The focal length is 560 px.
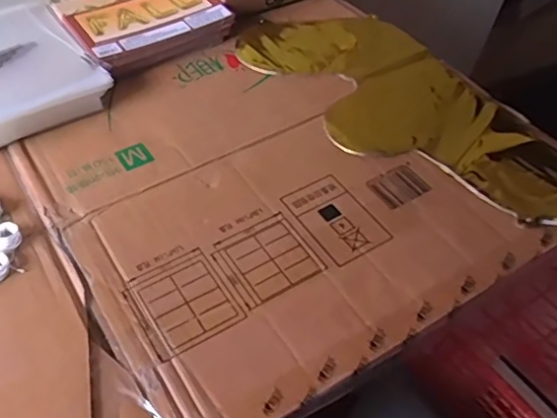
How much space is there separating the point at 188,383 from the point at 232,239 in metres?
0.143

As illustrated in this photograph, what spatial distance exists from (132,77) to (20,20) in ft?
0.603

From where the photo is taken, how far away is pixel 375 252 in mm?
544

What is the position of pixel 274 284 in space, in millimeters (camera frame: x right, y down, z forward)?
(-5, 66, 509)

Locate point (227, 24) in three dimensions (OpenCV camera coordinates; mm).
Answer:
(-67, -243, 724)

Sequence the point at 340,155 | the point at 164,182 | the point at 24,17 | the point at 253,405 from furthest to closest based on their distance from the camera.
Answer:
the point at 24,17 → the point at 340,155 → the point at 164,182 → the point at 253,405

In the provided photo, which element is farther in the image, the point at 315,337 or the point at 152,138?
the point at 152,138

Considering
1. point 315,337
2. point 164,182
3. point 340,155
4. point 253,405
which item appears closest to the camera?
point 253,405

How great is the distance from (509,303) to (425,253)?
54.1 centimetres

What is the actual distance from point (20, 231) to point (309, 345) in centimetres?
27.9

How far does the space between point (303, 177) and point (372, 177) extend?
0.071 m

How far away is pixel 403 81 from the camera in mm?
724

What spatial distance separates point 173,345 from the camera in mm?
456

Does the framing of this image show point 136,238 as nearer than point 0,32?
Yes

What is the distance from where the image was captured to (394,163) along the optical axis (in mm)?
623

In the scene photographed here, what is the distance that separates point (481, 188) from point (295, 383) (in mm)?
296

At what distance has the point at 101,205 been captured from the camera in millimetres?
529

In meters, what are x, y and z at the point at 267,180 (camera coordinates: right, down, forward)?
(-0.013, -0.029, 0.584)

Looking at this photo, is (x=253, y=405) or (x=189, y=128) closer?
(x=253, y=405)

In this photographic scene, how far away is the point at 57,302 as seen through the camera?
460 mm

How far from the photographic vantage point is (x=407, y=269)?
1.760ft

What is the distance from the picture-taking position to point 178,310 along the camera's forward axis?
0.476 metres

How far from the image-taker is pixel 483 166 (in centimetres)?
64.4
